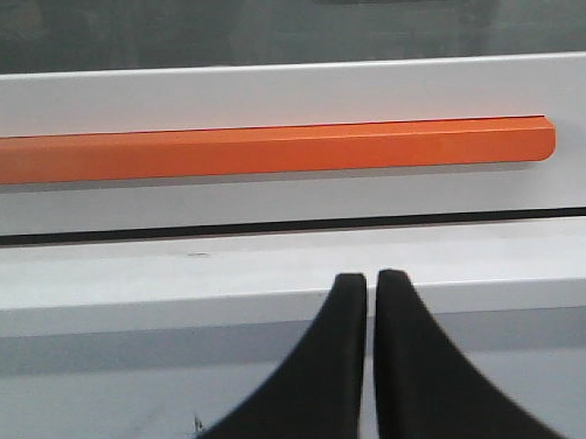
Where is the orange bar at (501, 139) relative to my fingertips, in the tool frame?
right: 7.9 cm, down: 3.7 cm, forward: 23.1 cm
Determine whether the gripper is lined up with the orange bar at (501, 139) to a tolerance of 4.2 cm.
no
